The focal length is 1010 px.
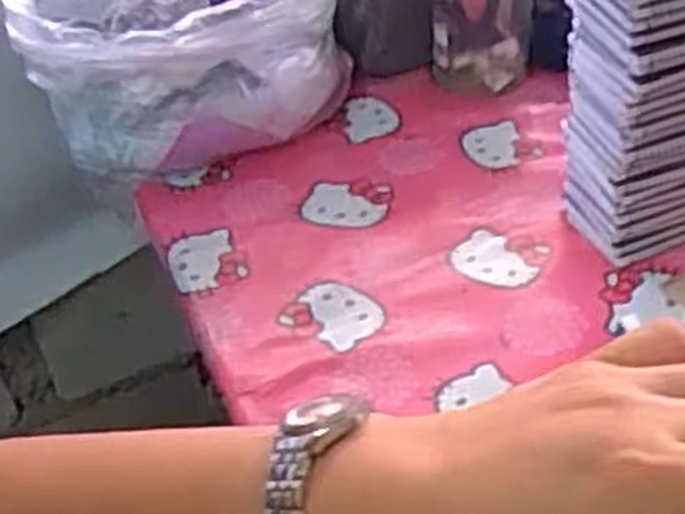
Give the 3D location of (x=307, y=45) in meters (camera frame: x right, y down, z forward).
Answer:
(-0.034, -0.205, 0.976)

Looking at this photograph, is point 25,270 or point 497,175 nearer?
point 497,175

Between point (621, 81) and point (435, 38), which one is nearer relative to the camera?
point (621, 81)

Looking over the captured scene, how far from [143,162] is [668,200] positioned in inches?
19.35

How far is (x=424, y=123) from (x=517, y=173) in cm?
12.7

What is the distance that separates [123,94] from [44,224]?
9.69 inches

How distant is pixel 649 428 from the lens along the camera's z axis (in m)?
0.277

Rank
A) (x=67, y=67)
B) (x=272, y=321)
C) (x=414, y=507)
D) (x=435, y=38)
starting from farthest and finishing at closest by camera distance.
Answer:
(x=435, y=38) → (x=67, y=67) → (x=272, y=321) → (x=414, y=507)

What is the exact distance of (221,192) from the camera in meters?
0.977

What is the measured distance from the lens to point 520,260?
872 mm

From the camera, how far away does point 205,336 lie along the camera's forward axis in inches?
33.43

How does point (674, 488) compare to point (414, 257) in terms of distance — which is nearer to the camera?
point (674, 488)

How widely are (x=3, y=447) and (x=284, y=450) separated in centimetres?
15.8

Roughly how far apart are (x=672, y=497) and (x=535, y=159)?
0.733m

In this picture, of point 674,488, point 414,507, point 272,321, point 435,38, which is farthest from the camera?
point 435,38

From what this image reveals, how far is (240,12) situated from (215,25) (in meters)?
0.026

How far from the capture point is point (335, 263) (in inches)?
35.35

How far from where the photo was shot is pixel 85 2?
3.065ft

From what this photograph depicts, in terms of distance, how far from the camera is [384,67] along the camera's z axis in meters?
1.082

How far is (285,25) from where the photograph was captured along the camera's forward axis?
37.24 inches

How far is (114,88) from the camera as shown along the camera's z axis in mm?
942

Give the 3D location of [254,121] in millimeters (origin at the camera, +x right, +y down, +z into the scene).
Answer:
(-85, -131, 980)

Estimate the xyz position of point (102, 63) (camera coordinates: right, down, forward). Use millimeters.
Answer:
(-219, -177, 923)
